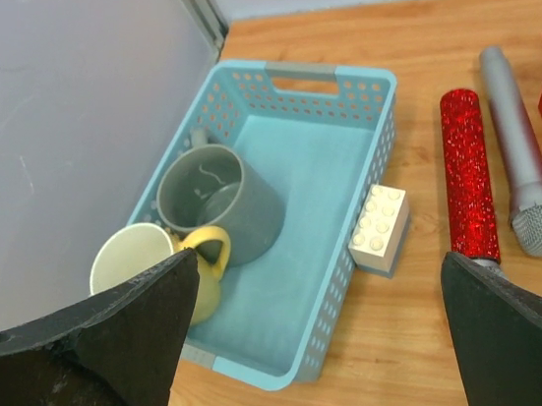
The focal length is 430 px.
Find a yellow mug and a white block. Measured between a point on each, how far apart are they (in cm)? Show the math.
Yellow mug: pixel (143, 244), depth: about 37.8 cm
White block: pixel (384, 216), depth: about 35.9 cm
Offset across the image: about 21.3 cm
Depth offset = 37.8 - 35.9 = 1.9 cm
Distance = sqrt(offset across the image^2 + depth offset^2) = sqrt(21.3^2 + 1.9^2) = 21.4 cm
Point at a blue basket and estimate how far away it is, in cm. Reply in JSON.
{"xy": [311, 138], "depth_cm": 49.0}
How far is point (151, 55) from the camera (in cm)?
53.9
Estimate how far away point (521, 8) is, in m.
0.498
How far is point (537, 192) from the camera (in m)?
0.349
